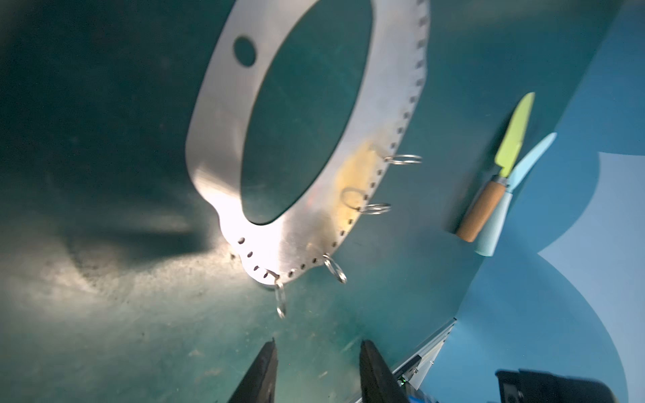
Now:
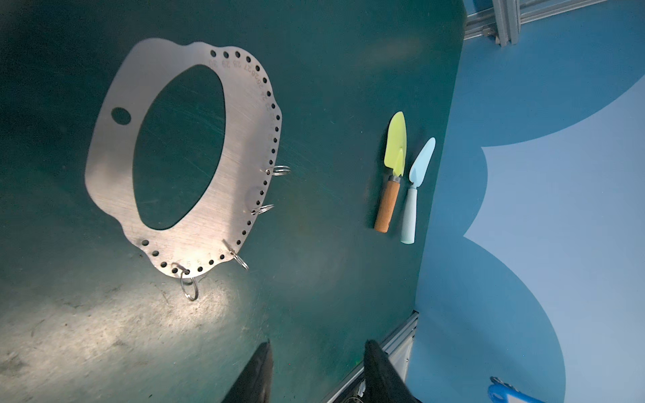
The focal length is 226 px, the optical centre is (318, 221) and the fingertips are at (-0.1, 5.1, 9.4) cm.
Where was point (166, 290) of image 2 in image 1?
[250, 297]
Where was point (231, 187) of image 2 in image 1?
[344, 172]
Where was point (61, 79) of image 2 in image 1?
out of view
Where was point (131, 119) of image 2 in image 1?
[257, 59]
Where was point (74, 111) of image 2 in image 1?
[186, 34]
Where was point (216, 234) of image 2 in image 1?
[315, 233]
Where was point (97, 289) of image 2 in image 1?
[182, 294]
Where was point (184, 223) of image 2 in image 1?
[286, 218]
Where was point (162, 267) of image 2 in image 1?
[253, 271]
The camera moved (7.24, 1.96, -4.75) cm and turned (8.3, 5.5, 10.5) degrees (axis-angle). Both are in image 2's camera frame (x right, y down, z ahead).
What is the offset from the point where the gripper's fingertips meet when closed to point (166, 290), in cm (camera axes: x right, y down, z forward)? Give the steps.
In image 1: (250, 297)
Lens distortion: small
Corrected for the turn = (250, 297) rotated by (-8.3, -5.5, -10.5) degrees = (240, 353)
Parallax in x = 240 - 166 = 74 px
Pixels from centre = 240 - 318 = -78 px
Depth = (focal length * move right - pixels from centre * move ahead) / parallax = (226 * 7.24 - (-78) * (-4.75)) / 74 = (1636.24 - 370.5) / 74 = 1265.74 / 74 = 17.1 cm
Right of the camera ≈ -11.4 cm
Down from the camera ≈ 4.8 cm
Offset = (right, down, depth) - fingertips = (-11.4, 4.8, 17.1) - (-0.1, 5.1, 9.4) = (-11.3, -0.3, 7.7) cm
Between the fingers? no
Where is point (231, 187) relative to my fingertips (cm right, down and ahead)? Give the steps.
In image 1: (344, 172)
Lens distortion: small
Corrected for the turn = (344, 172) rotated by (-8.3, -5.5, -10.5) degrees = (316, 204)
Parallax in x = 316 - 231 = 85 px
Pixels from centre = 316 - 318 = -2 px
Depth = (focal length * move right - pixels from centre * move ahead) / parallax = (226 * 7.24 - (-2) * (-4.75)) / 85 = (1636.24 - 9.5) / 85 = 1626.74 / 85 = 19.1 cm
Right of the camera ≈ -7.4 cm
Down from the camera ≈ -2.7 cm
Offset = (right, down, depth) - fingertips = (-7.4, -2.7, 19.1) - (-0.1, 5.1, 9.4) = (-7.3, -7.8, 9.7) cm
Between the fingers? no
